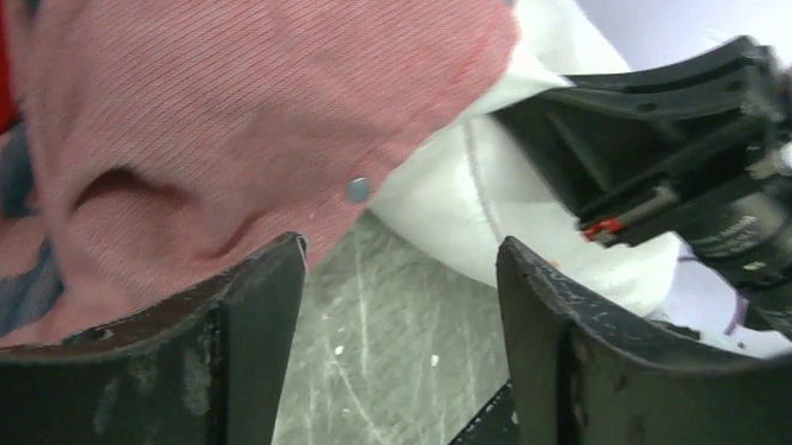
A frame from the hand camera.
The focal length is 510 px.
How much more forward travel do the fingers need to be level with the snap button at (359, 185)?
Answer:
I'd say 5cm.
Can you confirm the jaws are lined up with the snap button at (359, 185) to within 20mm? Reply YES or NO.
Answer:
NO
